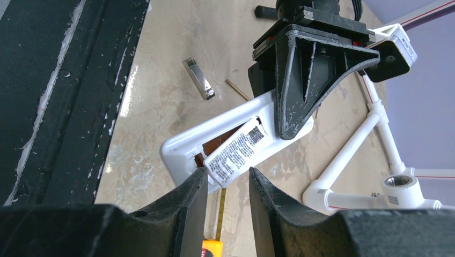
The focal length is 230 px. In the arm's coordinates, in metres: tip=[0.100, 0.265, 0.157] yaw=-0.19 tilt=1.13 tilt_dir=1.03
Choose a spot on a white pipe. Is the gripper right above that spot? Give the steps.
White pipe: at (329, 176)
Going straight down, the gripper lands at: (155, 175)
Offset right in the picture ≈ 0.306 m
Offset up in the picture ≈ 0.001 m
Picture right, in the arm's axes = (cos(yaw), sin(yaw)) = (cos(-0.19), sin(-0.19)) = (0.982, -0.189)
Picture up, in the arm's axes = (-sin(yaw), cos(yaw)) = (0.189, 0.982)
Move = offset right × picture right + offset up × picture up = 0.306 × (0.982, -0.189) + 0.001 × (0.189, 0.982) = (0.301, -0.057) m
New position = tip + move = (0.100, 0.265) + (0.301, -0.057) = (0.401, 0.208) m
Length of the move = √(0.301² + (-0.057)²) = 0.306 m
Lined up (within 0.02 m)? 0.306 ≥ 0.02, so no
